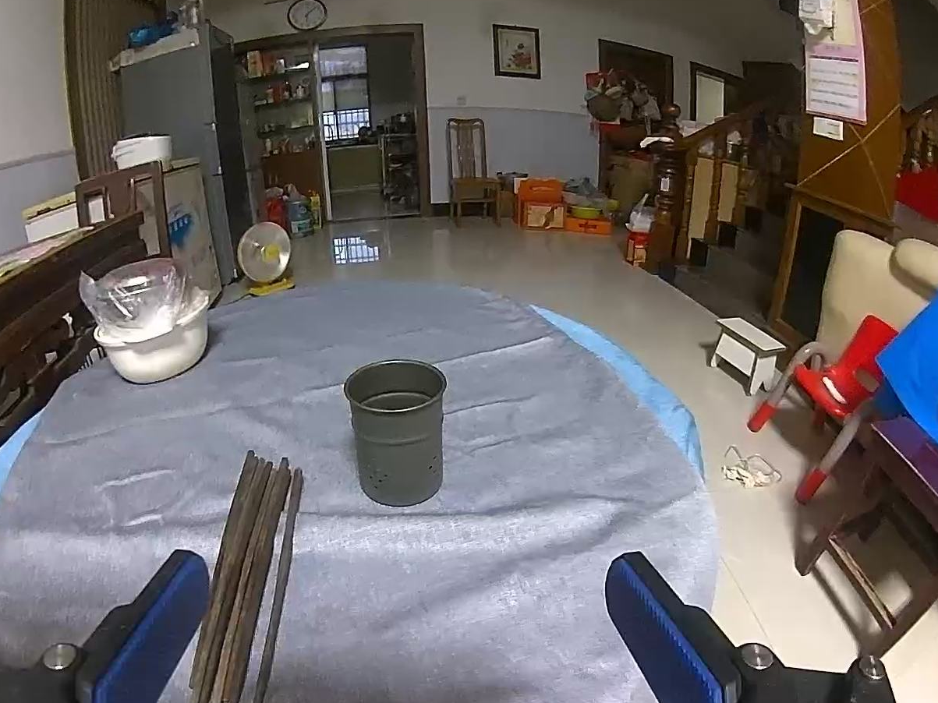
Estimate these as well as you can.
In the real world, the longest dimension of the grey cylindrical utensil holder is about 12.7 cm.
The grey cylindrical utensil holder appears at a camera distance of 41.9 cm.
The depth of the grey cloth is 27.9 cm.
The grey cylindrical utensil holder is roughly 7.1 cm across.
